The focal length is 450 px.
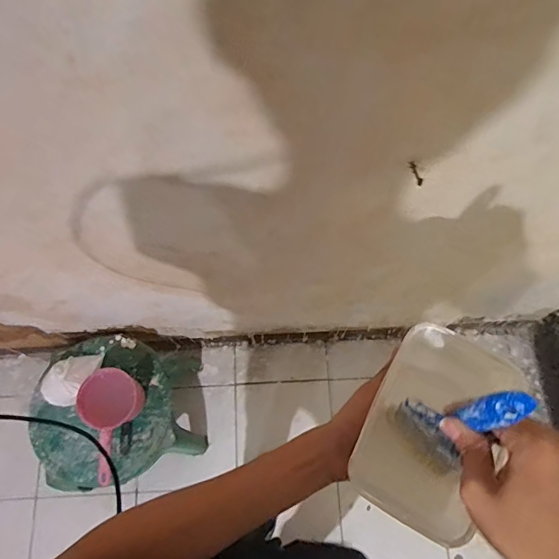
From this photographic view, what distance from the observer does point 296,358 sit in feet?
4.947

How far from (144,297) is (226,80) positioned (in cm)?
72.8

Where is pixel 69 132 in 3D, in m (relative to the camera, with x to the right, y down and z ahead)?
(-0.211, -0.147, 0.454)

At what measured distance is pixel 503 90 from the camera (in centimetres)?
41.8

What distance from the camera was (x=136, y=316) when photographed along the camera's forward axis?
3.839ft

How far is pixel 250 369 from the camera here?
151.4 centimetres

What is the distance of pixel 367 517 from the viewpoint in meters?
1.359

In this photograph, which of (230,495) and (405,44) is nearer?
(405,44)

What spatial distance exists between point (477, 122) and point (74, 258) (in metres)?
0.654

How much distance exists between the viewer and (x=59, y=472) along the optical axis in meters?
1.167

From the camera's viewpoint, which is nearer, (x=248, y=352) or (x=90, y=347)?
(x=90, y=347)

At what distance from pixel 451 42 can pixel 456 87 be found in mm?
60

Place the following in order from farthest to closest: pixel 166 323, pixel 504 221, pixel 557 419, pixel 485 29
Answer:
pixel 557 419
pixel 166 323
pixel 504 221
pixel 485 29

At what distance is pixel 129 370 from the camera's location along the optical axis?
1228 mm

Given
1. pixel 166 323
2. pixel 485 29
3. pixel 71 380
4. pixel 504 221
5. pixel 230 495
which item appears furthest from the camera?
pixel 166 323

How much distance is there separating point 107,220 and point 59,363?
2.250 feet

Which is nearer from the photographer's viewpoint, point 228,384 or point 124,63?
point 124,63

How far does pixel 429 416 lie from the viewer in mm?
387

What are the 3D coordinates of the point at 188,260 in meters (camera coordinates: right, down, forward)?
(-0.166, -0.034, 0.823)

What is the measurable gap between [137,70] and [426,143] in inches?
11.83

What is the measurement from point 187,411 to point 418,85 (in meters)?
1.252

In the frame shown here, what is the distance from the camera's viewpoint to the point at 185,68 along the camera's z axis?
1.215ft

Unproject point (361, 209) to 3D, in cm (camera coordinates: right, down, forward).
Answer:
(12.2, -10.4, 67.3)
